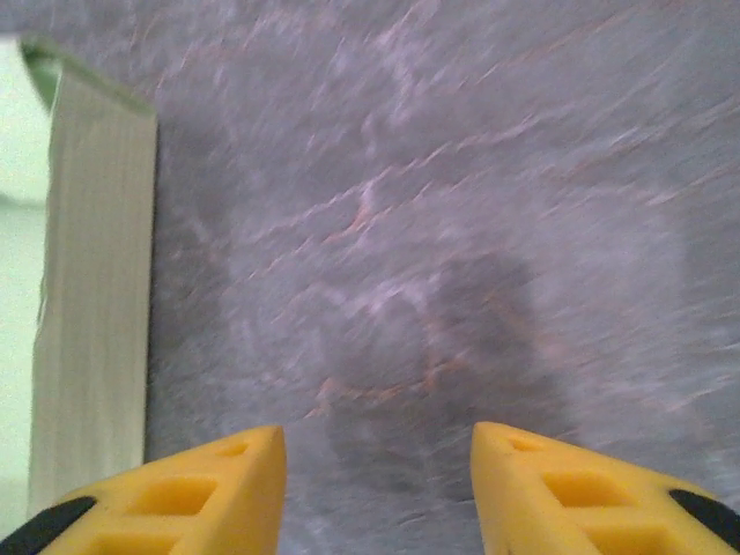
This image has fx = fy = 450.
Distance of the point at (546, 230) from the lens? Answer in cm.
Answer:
About 11.9 centimetres
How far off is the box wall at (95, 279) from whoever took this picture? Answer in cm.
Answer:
About 11.9 centimetres
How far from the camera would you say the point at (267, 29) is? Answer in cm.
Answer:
About 13.9 centimetres
